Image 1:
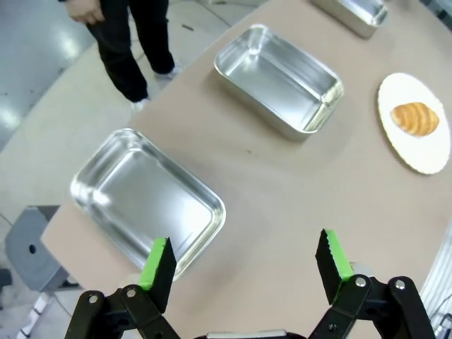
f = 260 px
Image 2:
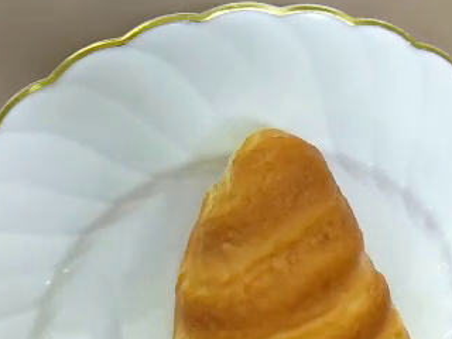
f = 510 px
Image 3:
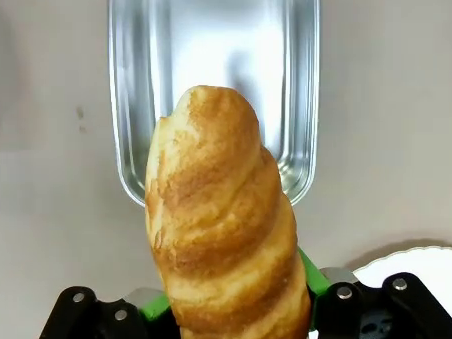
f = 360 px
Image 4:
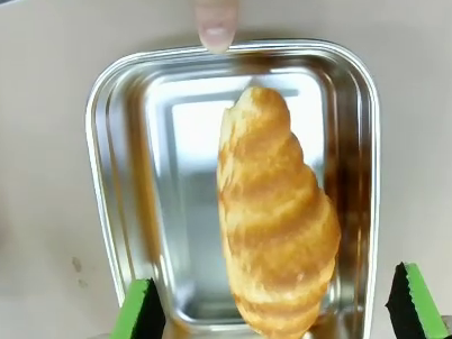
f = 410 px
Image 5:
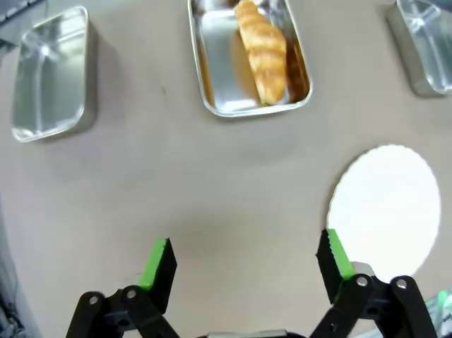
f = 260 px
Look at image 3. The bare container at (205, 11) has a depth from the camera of 25.1 centimetres.
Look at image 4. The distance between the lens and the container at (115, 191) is 19.5 centimetres.
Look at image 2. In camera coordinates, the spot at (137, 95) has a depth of 13.1 centimetres.
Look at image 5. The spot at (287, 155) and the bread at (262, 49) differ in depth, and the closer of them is the bread at (262, 49).
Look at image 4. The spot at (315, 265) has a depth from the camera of 17.6 centimetres.
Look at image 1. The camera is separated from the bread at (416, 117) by 39.1 centimetres.
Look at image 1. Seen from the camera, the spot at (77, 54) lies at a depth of 139.8 centimetres.
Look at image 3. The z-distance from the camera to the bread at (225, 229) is 9.6 centimetres.
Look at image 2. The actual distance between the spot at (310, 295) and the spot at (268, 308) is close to 1.0 centimetres.
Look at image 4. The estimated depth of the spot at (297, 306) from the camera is 18.1 centimetres.
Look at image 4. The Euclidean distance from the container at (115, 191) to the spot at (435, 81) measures 18.7 centimetres.
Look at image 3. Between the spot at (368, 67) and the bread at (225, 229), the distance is 22.0 centimetres.
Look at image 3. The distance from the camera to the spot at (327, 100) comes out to 27.0 centimetres.
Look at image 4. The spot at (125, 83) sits 18.6 centimetres from the camera.
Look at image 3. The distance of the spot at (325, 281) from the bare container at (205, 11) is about 21.2 centimetres.
